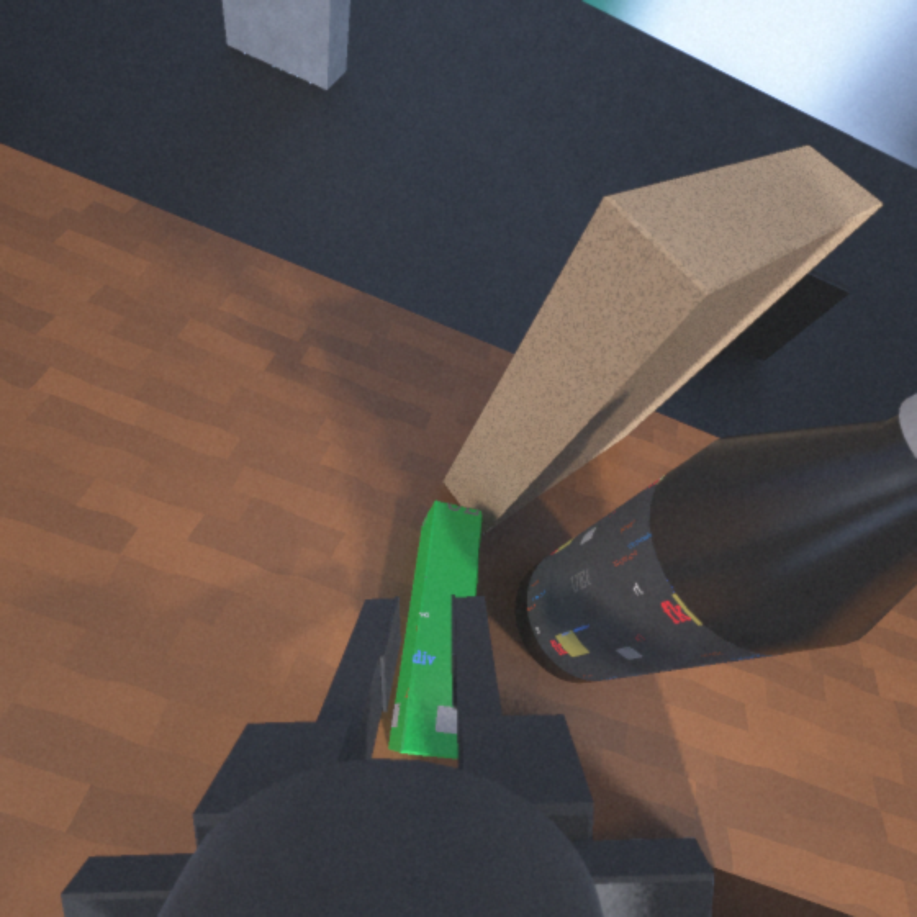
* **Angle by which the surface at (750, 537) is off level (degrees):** 64
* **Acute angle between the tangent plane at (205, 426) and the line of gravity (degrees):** 90
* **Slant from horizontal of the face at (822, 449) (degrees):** 64
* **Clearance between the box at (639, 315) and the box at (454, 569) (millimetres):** 7
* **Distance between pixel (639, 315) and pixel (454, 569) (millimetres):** 124
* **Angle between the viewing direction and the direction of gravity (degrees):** 33
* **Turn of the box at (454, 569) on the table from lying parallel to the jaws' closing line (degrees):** 83
